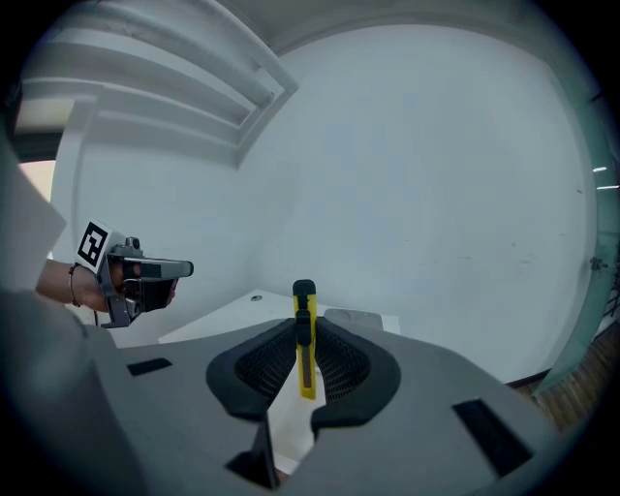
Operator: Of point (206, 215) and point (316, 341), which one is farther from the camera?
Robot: I think point (206, 215).
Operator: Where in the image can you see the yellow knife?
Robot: (304, 321)
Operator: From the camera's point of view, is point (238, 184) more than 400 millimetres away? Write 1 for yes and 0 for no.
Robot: 1
